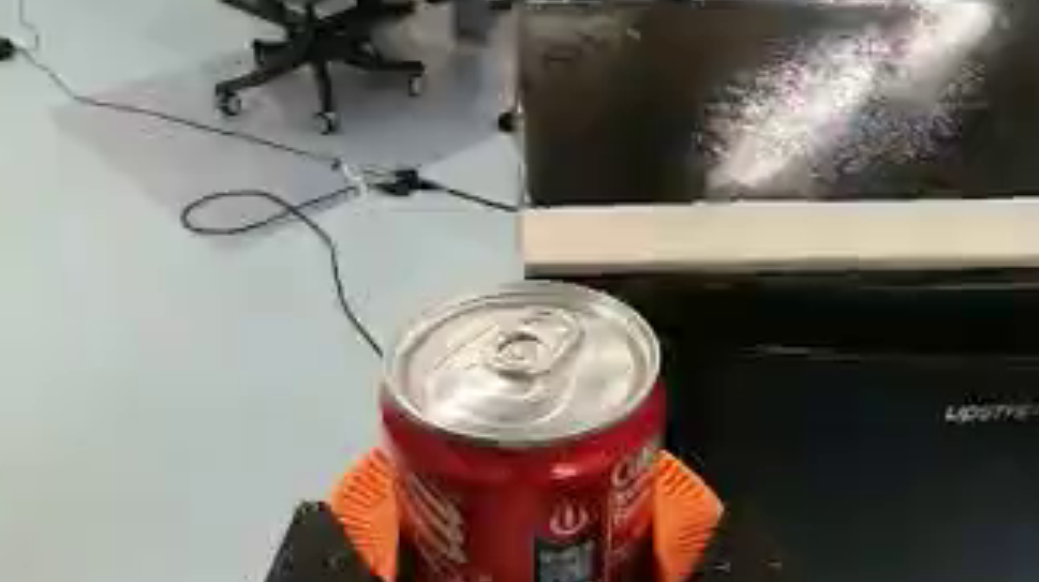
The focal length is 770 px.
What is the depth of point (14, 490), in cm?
124.0
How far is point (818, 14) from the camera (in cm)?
63.6
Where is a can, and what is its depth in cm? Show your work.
Location: (522, 390)
Edge pixels: (403, 519), (651, 519)
Size in the image = 651 - 403 = 248 px
True size ~ 5.0 cm
Distance from the camera = focal length * true size / size in the image = 770 * 5.0 / 248 = 15.5 cm
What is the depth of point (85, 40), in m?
2.83
